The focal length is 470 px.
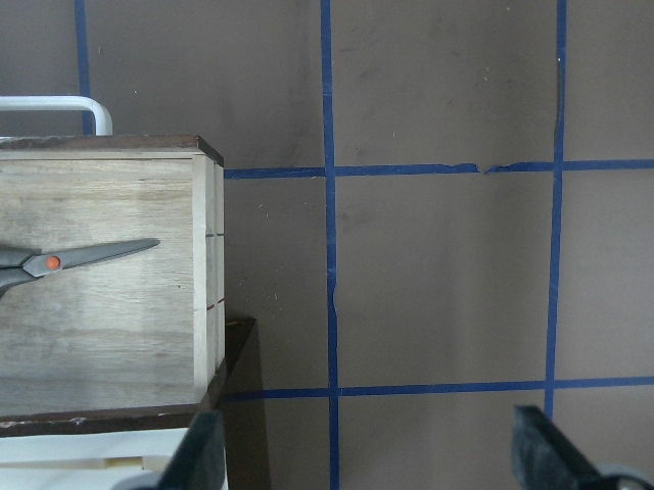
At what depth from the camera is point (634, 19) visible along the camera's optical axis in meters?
0.474

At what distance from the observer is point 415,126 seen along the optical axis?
483 mm

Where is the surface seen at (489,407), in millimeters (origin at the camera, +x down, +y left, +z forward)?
(177, -178, 522)

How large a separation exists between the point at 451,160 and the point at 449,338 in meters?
0.189

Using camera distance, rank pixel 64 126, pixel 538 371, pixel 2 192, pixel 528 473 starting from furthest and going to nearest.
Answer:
pixel 538 371, pixel 64 126, pixel 2 192, pixel 528 473

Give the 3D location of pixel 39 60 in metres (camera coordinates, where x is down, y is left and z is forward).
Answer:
(-0.185, 0.287, 0.468)

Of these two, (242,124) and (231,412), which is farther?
(231,412)

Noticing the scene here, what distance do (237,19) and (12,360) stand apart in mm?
366

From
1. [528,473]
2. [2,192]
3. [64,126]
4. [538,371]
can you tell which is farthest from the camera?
[538,371]

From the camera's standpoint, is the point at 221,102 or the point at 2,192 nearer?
the point at 2,192

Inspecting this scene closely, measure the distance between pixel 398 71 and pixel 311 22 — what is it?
3.88 inches

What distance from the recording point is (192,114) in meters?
0.478

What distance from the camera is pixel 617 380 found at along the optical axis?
52.2 cm

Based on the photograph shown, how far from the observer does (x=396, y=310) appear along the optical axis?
1.662ft

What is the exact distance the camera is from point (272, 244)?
0.495m

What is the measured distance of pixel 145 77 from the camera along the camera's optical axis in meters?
0.472

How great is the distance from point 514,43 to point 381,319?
312mm

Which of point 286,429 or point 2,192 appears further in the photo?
point 286,429

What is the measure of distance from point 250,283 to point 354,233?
0.395 feet

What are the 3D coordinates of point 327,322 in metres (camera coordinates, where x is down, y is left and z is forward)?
(0.080, 0.001, 0.506)

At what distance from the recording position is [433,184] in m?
0.491

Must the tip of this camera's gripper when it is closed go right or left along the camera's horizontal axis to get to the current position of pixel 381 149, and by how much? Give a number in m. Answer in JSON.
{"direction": "right", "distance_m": 0.043}

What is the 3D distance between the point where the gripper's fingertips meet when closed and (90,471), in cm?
22.5

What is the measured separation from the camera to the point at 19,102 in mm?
337

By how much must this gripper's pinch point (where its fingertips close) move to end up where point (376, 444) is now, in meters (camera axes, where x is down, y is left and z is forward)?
(0.161, -0.041, 0.364)

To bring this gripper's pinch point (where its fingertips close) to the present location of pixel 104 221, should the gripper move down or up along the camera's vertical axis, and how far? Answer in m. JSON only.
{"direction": "up", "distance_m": 0.078}

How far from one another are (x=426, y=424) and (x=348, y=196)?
265 millimetres
